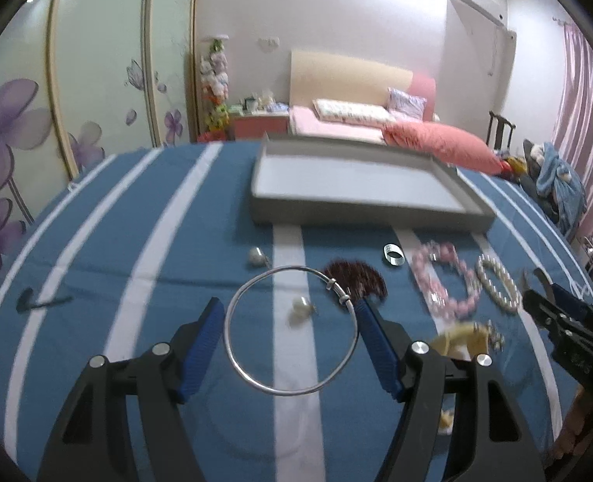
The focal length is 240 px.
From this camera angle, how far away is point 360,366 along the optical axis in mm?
141

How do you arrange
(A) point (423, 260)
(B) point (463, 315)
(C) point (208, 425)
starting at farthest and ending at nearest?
(A) point (423, 260), (B) point (463, 315), (C) point (208, 425)

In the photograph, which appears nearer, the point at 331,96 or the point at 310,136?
the point at 310,136

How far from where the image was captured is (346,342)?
155mm

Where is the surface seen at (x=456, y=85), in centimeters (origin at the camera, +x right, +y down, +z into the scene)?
(176.4, -170.3, 175.4)

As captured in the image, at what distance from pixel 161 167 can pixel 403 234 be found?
0.376 meters

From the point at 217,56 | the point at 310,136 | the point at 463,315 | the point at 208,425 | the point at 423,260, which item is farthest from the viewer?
the point at 217,56

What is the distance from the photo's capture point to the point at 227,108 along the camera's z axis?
1.820 m

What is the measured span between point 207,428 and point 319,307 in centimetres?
11.9

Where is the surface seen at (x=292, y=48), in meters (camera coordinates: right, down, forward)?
(-0.023, -1.694, 1.600)

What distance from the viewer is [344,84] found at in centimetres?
179.2

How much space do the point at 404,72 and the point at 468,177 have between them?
6.724 feet

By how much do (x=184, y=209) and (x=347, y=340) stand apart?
0.222 meters

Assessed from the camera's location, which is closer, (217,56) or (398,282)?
(398,282)

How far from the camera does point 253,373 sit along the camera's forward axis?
13.4 centimetres

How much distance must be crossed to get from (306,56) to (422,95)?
119.9 centimetres

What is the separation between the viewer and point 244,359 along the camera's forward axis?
140 millimetres

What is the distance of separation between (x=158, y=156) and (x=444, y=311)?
0.492 meters

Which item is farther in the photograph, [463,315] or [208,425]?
[463,315]

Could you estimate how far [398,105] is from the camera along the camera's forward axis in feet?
5.959

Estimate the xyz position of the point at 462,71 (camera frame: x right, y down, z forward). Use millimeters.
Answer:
(1841, -1867, 1627)

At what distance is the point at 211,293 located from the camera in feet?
0.578

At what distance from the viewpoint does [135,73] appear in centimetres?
85.2
